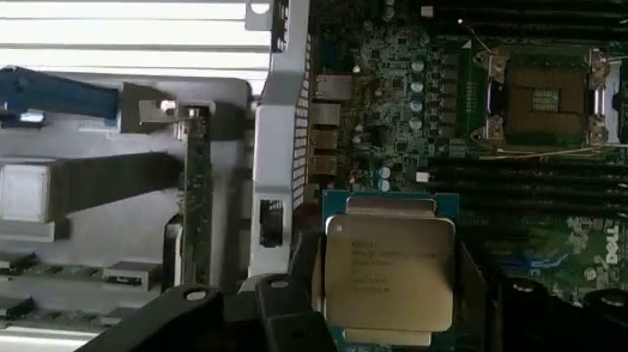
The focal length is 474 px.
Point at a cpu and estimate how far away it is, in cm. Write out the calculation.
Position in the image: (391, 276)
Endpoints: (385, 344), (390, 194)
Size in the image = sqrt((390 - 385)^2 + (344 - 194)^2) = 150 px
Physical size ≈ 4.3 cm
Depth = focal length * physical size / size in the image = 474 * 4.3 / 150 = 13.6 cm
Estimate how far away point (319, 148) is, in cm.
33.1
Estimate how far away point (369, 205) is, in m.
0.147
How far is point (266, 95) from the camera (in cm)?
20.2
